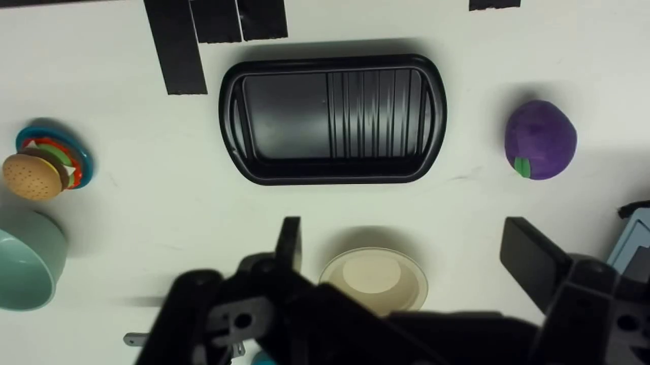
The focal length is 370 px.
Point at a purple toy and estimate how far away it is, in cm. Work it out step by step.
Location: (541, 139)
Opposite edges: (511, 114), (566, 168)
Apparent size = sqrt((566 - 511)**2 + (168 - 114)**2) = 77 px
True size ~ 8.2 cm
Depth = focal length * true size / apparent size = 370 * 8.2 / 77 = 39.4 cm
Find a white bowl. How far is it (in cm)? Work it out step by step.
Location: (372, 274)
Opposite edges: (338, 254), (423, 303)
Apparent size = sqrt((423 - 338)**2 + (303 - 254)**2) = 98 px
True size ~ 14.9 cm
Depth = focal length * true size / apparent size = 370 * 14.9 / 98 = 56.3 cm
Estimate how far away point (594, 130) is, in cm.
44.1
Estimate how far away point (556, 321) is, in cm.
8.5
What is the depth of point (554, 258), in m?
0.125
